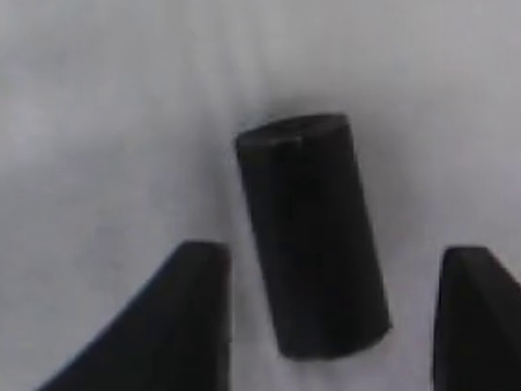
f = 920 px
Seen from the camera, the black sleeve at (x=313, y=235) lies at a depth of 13.0 centimetres.
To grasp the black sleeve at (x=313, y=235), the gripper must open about 1.7 centimetres.
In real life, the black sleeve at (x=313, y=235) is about 3.5 centimetres long.
